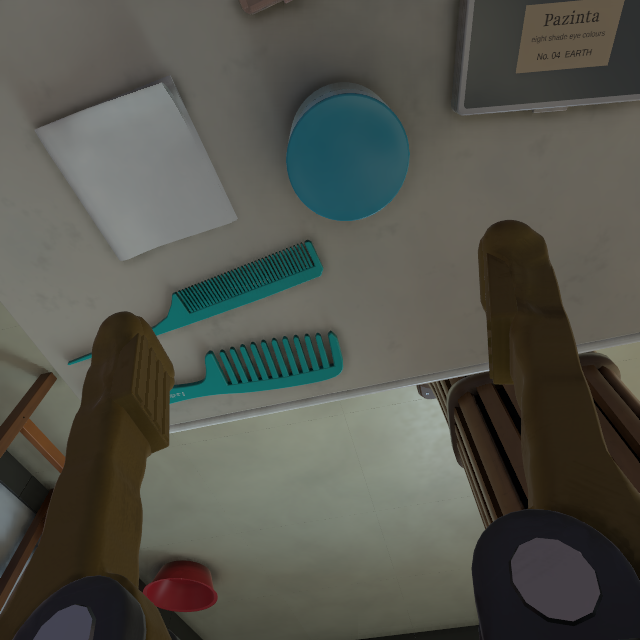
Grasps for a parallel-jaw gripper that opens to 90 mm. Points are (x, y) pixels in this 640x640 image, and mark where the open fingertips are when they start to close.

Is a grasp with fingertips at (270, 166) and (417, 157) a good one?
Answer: Yes

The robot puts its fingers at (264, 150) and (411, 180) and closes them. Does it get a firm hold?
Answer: Yes

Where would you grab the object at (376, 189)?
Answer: [[272, 170], [418, 122]]

